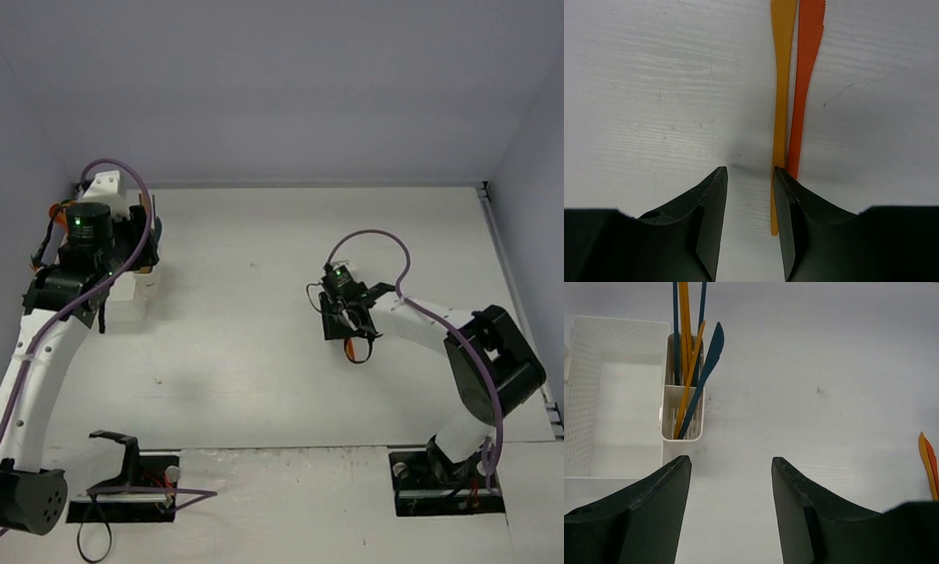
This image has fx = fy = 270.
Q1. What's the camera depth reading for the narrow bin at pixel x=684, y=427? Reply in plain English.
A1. About 313 mm.

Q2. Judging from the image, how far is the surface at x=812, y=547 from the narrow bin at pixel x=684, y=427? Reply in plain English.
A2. Roughly 264 mm in a straight line.

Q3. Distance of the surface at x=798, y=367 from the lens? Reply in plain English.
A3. Roughly 472 mm from the viewpoint.

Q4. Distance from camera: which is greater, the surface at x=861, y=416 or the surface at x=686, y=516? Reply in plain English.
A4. The more distant is the surface at x=861, y=416.

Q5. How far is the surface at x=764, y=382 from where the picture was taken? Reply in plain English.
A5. I'd say 455 mm.

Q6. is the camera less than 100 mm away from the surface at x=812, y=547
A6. yes

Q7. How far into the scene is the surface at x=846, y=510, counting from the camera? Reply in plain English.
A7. About 74 mm from the camera.

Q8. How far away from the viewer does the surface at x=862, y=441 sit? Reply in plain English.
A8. It's 463 mm away.

